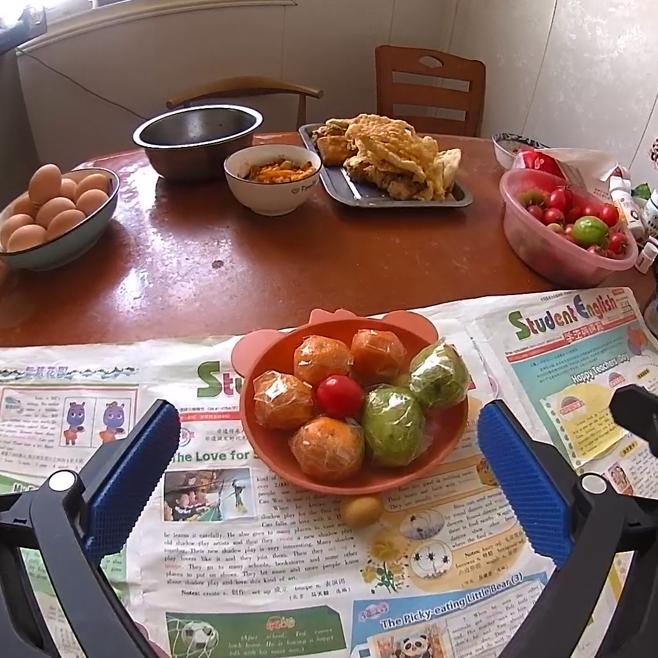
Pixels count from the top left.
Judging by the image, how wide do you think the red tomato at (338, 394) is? 3.0 cm
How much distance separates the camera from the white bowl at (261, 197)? 39.1 cm
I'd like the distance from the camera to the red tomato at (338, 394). 23.0 cm
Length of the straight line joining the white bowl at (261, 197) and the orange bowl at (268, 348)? 19.8 cm
